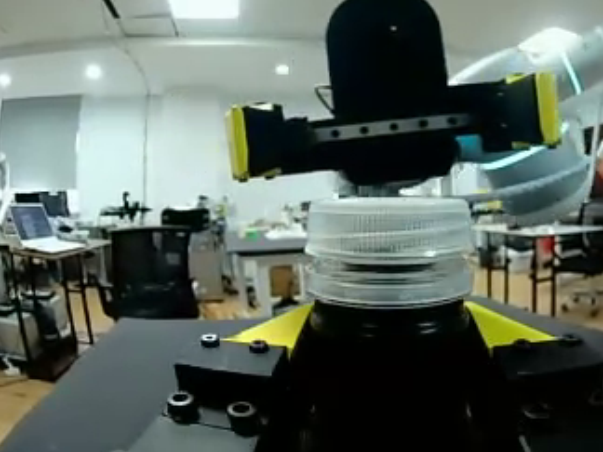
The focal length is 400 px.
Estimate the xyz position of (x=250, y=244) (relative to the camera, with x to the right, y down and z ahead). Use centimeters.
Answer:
(-23.4, 8.8, 180.0)

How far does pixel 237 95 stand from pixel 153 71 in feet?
3.497

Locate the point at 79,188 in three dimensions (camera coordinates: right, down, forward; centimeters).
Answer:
(-265.5, -30.4, 413.8)

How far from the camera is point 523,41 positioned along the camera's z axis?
2.955m

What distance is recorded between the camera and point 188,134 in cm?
422.9

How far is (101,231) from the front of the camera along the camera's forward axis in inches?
152.50

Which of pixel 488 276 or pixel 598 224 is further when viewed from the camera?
pixel 488 276

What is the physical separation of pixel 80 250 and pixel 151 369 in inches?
68.85

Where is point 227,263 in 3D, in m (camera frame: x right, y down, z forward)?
(-0.774, 0.402, 4.095)

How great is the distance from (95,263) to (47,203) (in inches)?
40.47

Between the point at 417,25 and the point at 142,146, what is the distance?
449.4cm

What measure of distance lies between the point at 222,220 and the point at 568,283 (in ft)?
11.685

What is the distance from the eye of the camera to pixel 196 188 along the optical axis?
4.265 metres

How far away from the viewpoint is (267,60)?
3433mm

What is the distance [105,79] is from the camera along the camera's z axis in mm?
3634

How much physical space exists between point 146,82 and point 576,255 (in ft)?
14.594

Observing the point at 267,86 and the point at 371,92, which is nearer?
the point at 371,92

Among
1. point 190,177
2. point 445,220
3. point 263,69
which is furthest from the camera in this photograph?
point 190,177

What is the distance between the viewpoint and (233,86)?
410.4cm

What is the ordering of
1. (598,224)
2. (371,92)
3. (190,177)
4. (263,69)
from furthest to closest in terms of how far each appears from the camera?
1. (190,177)
2. (263,69)
3. (598,224)
4. (371,92)

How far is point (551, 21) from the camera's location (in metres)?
2.509

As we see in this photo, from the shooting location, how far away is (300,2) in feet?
8.305

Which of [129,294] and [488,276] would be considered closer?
[129,294]
